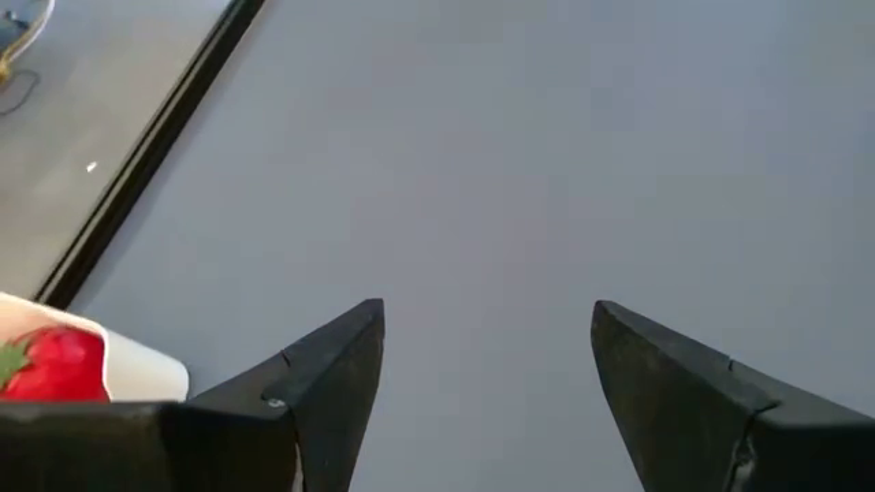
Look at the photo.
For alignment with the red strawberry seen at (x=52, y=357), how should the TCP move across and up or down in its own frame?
Go 24.6 cm to the left and 9.6 cm down.

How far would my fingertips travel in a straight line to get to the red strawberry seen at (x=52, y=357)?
29.4 cm away.

